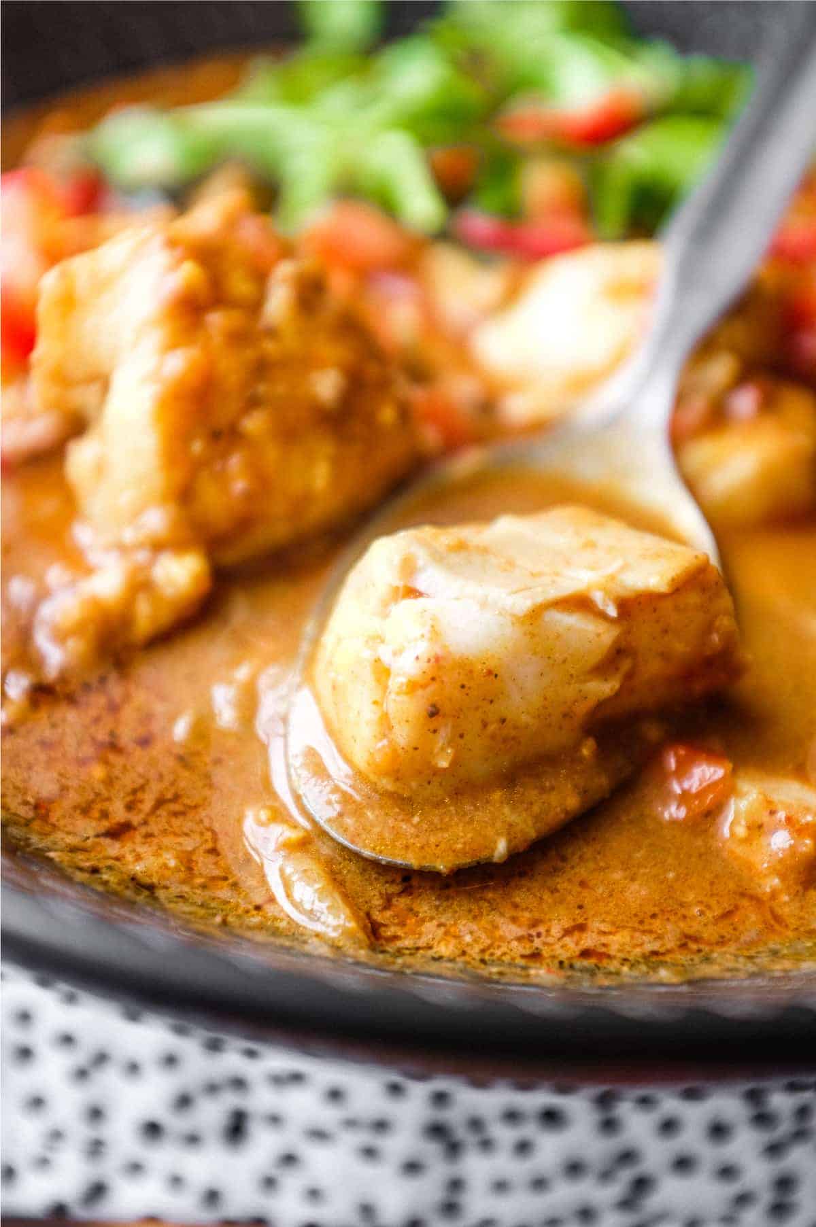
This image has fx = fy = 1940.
From the viewpoint of this photo, the fish piece on spoon at pixel <501, 680> is 0.179 meters away.
The vector from the fish piece on spoon at pixel <501, 680> to the diced red pepper at pixel <576, 120> has a length of 0.128 meters.
The Euclidean distance from the point at <211, 985> to the point at <146, 644> measures 0.049 meters.
The diced red pepper at pixel <576, 120> lies at roughly 0.279 meters from the camera.
Relative to the camera, the point at <211, 985> sits at a depth of 0.159 meters.
The camera is separated from the point at <583, 1052> by 0.158 meters.
Along the camera's viewing axis, the point at <146, 644> is 0.199 meters out.
